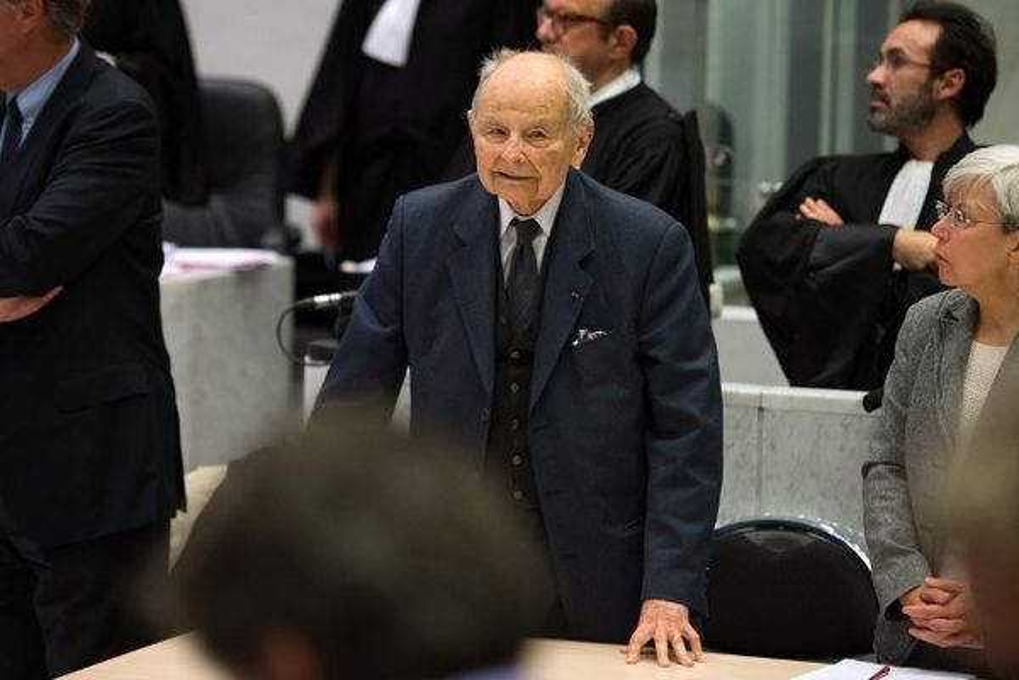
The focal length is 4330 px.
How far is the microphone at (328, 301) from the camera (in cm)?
974.2
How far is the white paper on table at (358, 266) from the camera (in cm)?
1575.0
